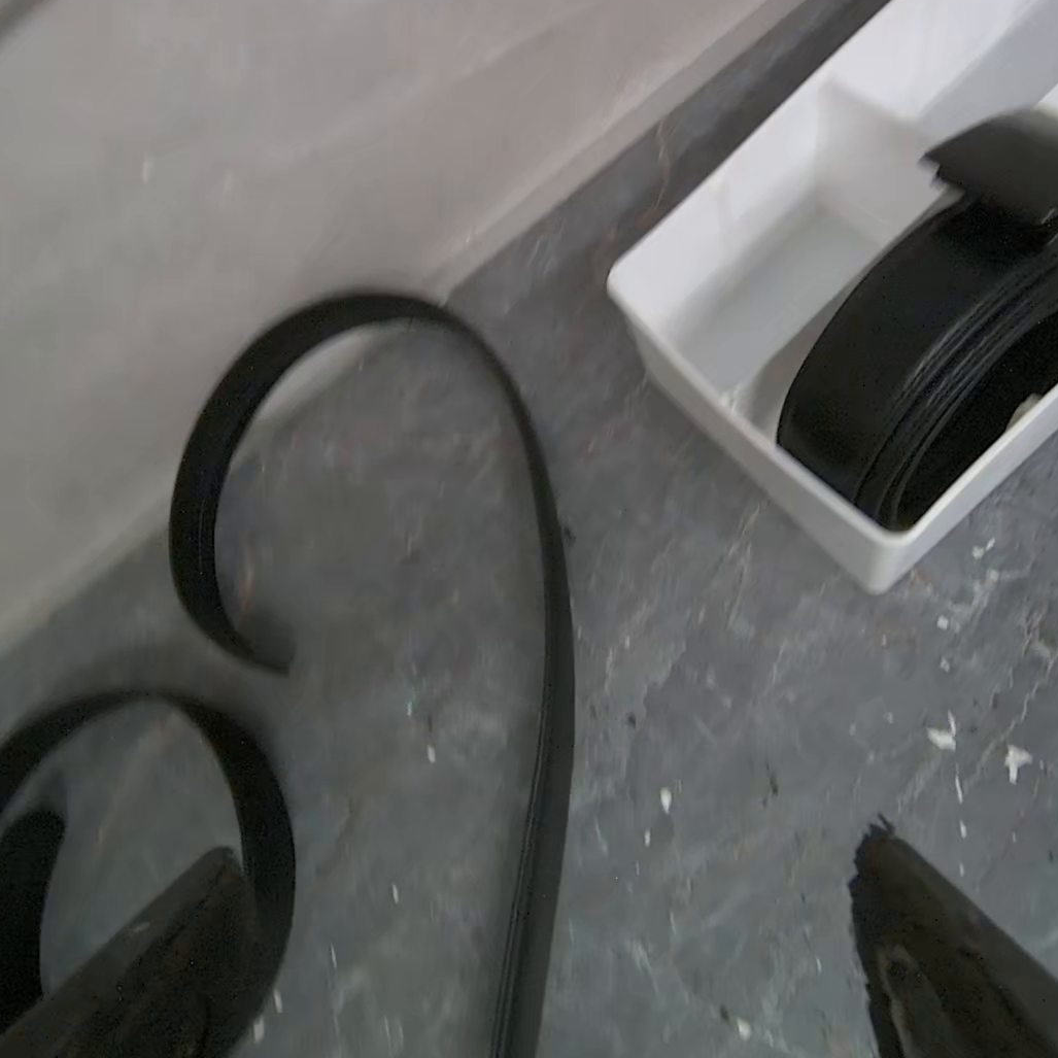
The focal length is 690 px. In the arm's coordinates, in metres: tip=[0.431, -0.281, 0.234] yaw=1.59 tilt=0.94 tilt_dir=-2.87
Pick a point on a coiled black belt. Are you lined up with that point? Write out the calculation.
Coiled black belt: pixel (967, 318)
Spot straight below the gripper: (724, 856)
Offset right in the image: about 0.099 m
Offset up in the image: about 0.136 m
Image right, in the arm's axes = (cos(yaw), sin(yaw)) = (cos(1.59), sin(1.59)) = (-0.019, 1.000)
Image up, in the arm's axes = (-sin(yaw), cos(yaw)) = (-1.000, -0.019)
Move = offset right * image right + offset up * image up = 0.099 * (-0.019, 1.000) + 0.136 * (-1.000, -0.019) = (-0.138, 0.096) m
Goal = tip + move = (0.431, -0.281) + (-0.138, 0.096) = (0.293, -0.185) m
Length of the move = sqrt((-0.138)^2 + 0.096^2) = 0.168 m
Lined up (within 0.02 m)? 0.168 >= 0.02, so no
